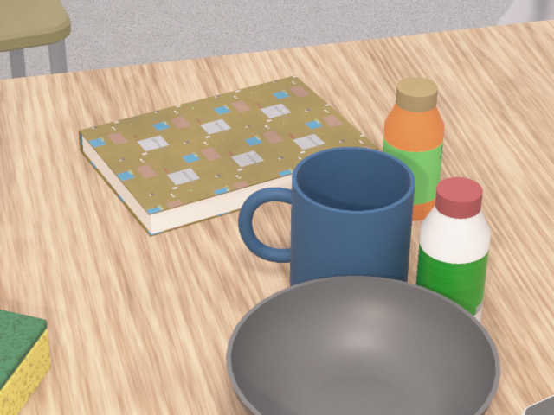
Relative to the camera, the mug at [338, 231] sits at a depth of 95.0 cm.
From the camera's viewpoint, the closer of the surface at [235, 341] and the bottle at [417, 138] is the surface at [235, 341].
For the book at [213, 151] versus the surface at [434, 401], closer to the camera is the surface at [434, 401].
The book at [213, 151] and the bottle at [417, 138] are 17.3 cm apart.
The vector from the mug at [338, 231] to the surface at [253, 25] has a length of 245.0 cm.
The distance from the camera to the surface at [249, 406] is 84.3 cm.
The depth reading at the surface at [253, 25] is 335.8 cm.
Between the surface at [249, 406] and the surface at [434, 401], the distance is 13.4 cm.
